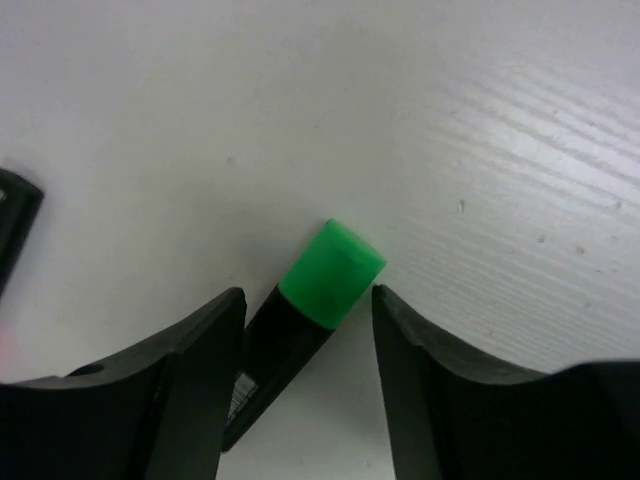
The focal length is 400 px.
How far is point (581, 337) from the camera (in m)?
0.141
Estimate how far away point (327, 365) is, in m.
0.158
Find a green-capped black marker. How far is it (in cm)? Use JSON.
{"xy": [336, 269], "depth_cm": 14.0}
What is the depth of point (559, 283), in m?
0.140
